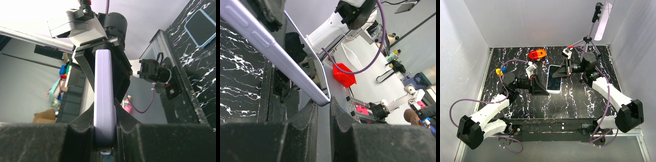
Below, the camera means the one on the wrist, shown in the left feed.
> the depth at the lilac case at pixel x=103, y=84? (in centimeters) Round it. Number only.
9
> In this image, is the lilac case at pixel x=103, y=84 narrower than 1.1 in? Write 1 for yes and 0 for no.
1
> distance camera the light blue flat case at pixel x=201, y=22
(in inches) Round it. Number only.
18
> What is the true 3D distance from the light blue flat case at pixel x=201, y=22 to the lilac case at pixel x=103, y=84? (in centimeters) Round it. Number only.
54
